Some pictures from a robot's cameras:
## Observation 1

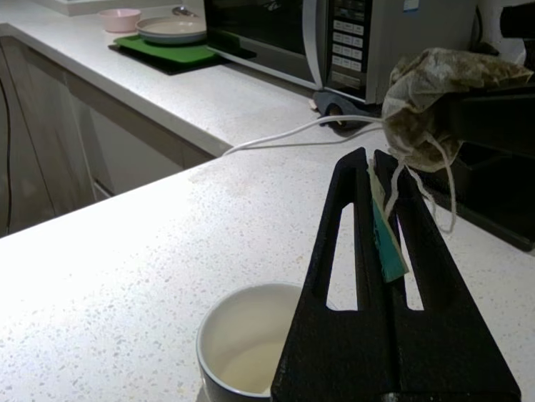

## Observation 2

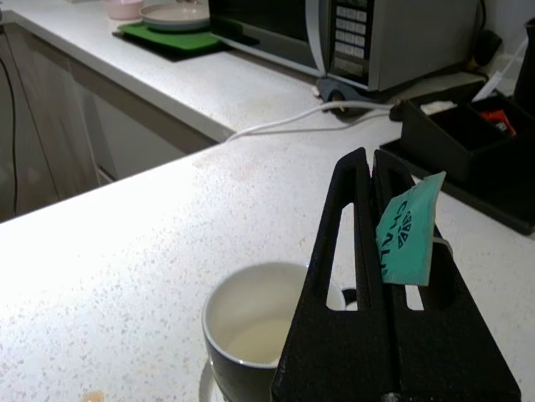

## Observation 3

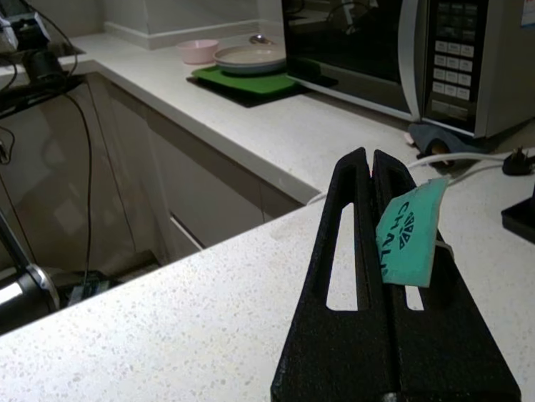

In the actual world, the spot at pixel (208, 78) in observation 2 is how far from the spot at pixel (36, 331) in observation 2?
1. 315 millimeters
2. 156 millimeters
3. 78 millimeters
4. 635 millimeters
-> 4. 635 millimeters
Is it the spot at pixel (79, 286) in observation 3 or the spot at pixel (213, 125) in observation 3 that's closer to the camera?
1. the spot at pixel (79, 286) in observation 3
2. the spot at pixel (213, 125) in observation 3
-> 2. the spot at pixel (213, 125) in observation 3
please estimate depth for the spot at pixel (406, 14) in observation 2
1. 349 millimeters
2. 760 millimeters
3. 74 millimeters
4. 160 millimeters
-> 2. 760 millimeters
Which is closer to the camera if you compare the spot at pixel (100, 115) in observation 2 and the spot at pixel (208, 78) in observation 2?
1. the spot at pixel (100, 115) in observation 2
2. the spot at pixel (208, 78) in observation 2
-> 2. the spot at pixel (208, 78) in observation 2
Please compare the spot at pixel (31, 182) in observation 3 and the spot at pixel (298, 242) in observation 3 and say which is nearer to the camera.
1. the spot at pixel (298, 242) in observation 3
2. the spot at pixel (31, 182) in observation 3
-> 1. the spot at pixel (298, 242) in observation 3
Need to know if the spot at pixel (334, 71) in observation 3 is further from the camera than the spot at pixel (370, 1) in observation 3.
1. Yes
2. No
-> 1. Yes
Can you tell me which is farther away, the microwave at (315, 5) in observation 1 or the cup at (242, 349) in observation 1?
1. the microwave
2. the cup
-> 1. the microwave
